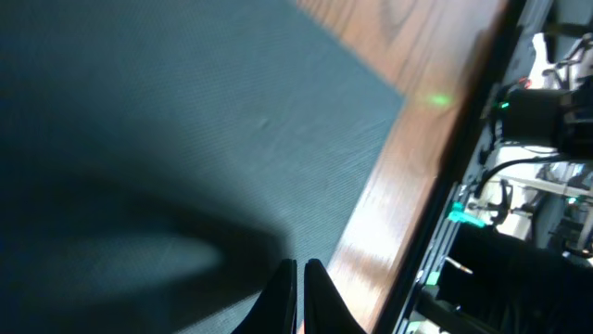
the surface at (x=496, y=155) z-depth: 37.5 cm.
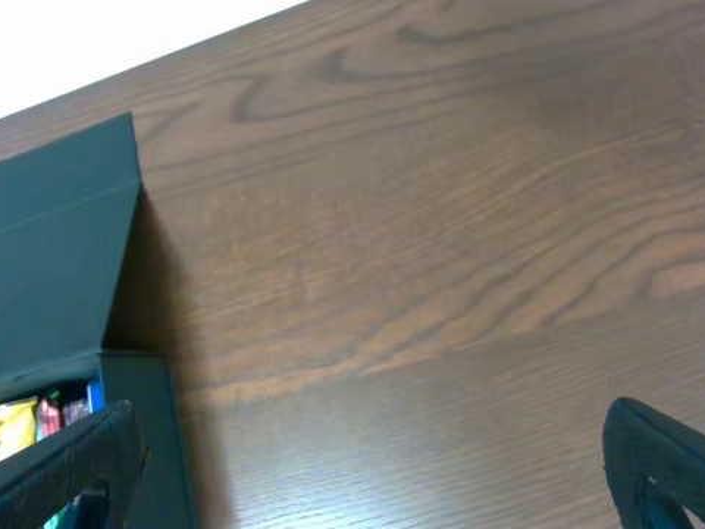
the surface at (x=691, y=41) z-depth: 36.6 cm.
